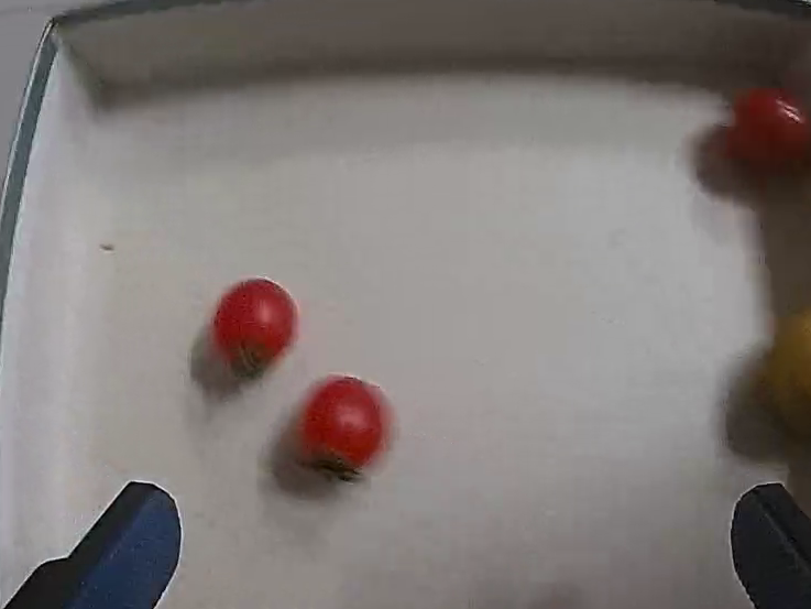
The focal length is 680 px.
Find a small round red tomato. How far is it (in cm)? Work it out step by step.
Location: (258, 314)
Opposite edges: (222, 354), (285, 291)
Size in pixels = √((285 − 222)² + (354 − 291)²) = 89 px
Real size ≈ 2.0 cm
Depth = focal length × real size / size in pixels = 680 × 2.0 / 89 = 15.3 cm
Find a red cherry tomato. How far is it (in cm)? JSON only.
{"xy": [770, 130], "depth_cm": 15.8}
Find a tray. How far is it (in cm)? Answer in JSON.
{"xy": [490, 200], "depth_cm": 16.7}
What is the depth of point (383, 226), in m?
0.165
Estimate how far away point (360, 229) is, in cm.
16.4
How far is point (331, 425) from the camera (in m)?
0.133
